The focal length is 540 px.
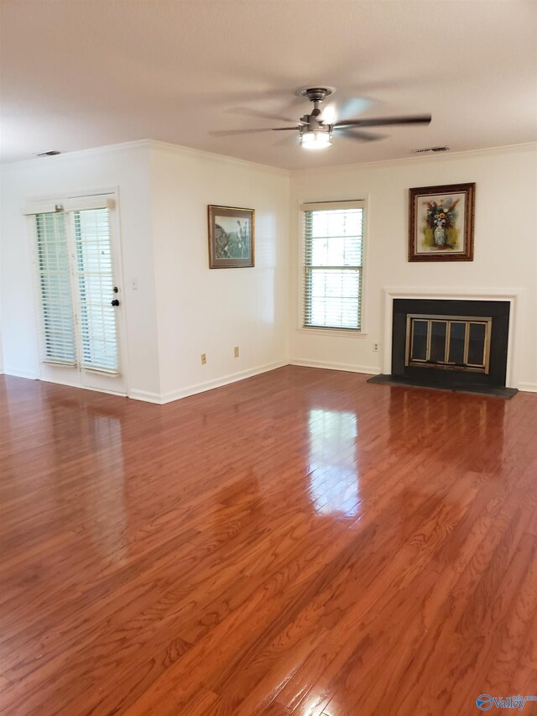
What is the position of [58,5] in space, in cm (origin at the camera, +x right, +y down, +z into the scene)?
(-86, -144, 221)

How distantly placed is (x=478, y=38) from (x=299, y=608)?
2.69 metres

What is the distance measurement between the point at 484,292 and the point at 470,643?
4235 millimetres

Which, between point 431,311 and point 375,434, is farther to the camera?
point 431,311

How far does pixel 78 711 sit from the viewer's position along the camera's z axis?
1.65m

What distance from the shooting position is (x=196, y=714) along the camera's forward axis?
64.5 inches

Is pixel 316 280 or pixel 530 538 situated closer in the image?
pixel 530 538

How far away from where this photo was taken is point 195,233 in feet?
17.3

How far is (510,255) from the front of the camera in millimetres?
5387

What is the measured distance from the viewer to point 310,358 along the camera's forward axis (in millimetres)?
6820

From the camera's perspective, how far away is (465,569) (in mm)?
2389

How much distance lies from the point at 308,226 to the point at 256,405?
2.62 metres

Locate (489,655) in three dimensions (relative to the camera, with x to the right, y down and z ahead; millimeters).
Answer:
(765, 1027, 1870)

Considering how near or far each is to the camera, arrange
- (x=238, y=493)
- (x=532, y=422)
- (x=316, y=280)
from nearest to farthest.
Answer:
(x=238, y=493)
(x=532, y=422)
(x=316, y=280)

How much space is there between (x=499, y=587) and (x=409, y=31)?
2.48 metres

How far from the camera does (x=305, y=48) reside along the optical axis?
263cm

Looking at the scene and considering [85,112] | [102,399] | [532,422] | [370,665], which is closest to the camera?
[370,665]

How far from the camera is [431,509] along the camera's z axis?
2951 millimetres

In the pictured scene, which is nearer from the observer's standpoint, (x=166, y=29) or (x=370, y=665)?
(x=370, y=665)

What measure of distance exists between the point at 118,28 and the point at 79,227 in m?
3.18

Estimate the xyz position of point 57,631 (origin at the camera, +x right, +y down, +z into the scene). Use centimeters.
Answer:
(-79, 102, 201)

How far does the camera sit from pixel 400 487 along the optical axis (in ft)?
10.6

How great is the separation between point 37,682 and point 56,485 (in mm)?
1663
